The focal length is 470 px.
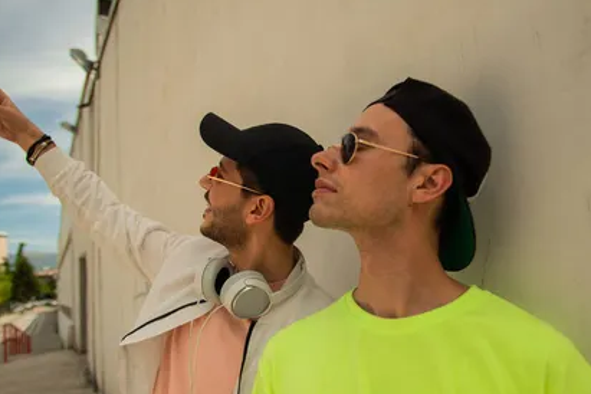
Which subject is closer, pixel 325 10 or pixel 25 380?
pixel 325 10

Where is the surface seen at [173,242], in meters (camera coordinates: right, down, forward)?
(-0.55, 0.21, 2.20)

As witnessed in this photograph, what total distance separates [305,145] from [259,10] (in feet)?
4.45

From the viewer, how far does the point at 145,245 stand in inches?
89.6

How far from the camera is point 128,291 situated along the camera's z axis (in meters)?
6.26

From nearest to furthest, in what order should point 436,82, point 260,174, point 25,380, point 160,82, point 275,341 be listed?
point 275,341 < point 436,82 < point 260,174 < point 160,82 < point 25,380

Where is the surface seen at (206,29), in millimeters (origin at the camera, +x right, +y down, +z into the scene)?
(-654, -1253, 3707)

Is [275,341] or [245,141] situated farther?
[245,141]

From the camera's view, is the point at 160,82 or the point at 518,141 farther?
the point at 160,82

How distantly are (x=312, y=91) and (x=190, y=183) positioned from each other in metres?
1.76

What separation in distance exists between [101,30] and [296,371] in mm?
11544

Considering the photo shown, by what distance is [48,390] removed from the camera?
32.4 feet

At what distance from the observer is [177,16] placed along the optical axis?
14.8 feet

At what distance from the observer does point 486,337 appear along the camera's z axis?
3.03 ft

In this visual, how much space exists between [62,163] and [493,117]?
78.6 inches

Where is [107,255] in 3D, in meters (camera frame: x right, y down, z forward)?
(-3.17, 1.01, 8.32)

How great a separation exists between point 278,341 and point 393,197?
492 mm

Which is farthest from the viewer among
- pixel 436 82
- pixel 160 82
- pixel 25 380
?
pixel 25 380

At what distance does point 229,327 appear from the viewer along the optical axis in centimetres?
179

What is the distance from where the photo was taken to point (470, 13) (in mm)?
1343

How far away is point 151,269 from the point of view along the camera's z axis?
7.48ft

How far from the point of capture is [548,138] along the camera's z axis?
111 centimetres

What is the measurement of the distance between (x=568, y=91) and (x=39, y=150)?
89.2 inches
